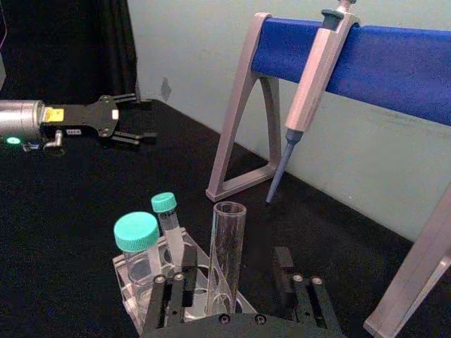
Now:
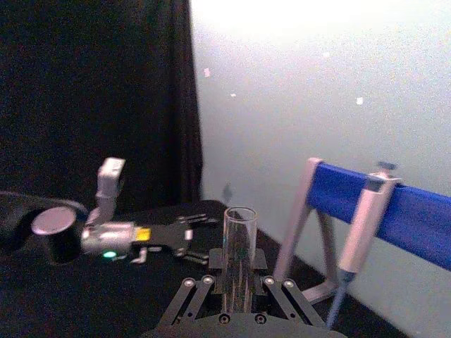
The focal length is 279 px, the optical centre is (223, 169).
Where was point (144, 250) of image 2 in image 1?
[59, 133]
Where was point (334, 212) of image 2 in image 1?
[281, 72]
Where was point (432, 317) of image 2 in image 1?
[364, 180]
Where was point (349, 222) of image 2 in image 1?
[298, 79]
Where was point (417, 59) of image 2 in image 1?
out of view
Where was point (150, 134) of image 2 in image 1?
[62, 15]
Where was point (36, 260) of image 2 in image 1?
out of view
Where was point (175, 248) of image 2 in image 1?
[99, 128]
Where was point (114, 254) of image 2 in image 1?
[20, 140]
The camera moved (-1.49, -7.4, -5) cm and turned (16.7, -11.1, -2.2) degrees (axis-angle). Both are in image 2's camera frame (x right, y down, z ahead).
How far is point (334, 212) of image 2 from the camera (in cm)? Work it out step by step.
Same point in image 1: (281, 72)
Lens distortion: small
Without the rotation = (281, 72) rotated by (-16.7, 11.1, 2.2) degrees = (338, 157)
Parallax in y = 157 − 212 = -55 px
Pixels from centre = 157 − 169 = -12 px
Depth = (focal length × move down − pixels from centre × move ahead) / parallax = (279 × (-7.4) − (-12) × (-5)) / (-55) = (-2064.6 − 60) / (-55) = -2124.6 / (-55) = 38.6 cm
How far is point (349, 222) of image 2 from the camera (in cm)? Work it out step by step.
Same point in image 1: (298, 79)
Lens distortion: small
Without the rotation = (298, 79) rotated by (-16.7, 11.1, 2.2) degrees = (357, 164)
Parallax in y = 164 − 222 = -58 px
Pixels from centre = 164 − 169 = -5 px
Depth = (focal length × move down − pixels from centre × move ahead) / parallax = (279 × (-7.4) − (-5) × (-5)) / (-58) = (-2064.6 − 25) / (-58) = -2089.6 / (-58) = 36.0 cm
